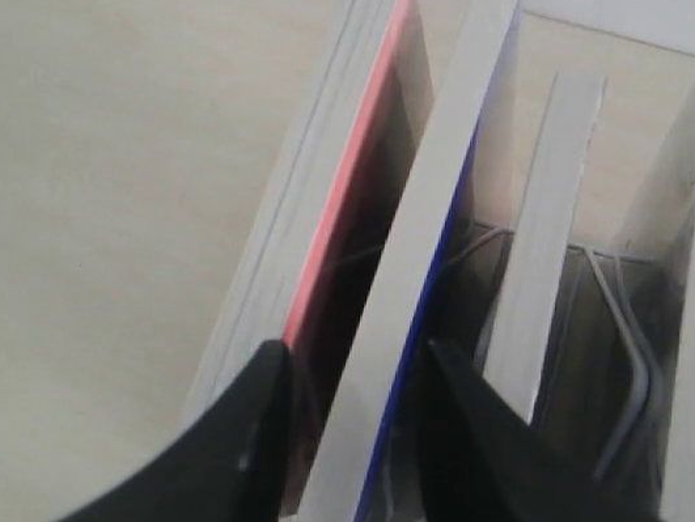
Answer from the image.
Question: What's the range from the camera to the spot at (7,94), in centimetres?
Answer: 42.2 centimetres.

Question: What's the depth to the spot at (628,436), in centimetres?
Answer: 16.7 centimetres.

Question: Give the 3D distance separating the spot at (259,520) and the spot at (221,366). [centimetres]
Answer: 6.1 centimetres.

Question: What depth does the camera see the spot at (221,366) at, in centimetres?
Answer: 14.4 centimetres.

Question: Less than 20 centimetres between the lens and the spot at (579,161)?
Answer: Yes.

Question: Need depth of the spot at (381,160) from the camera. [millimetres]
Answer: 186 millimetres.

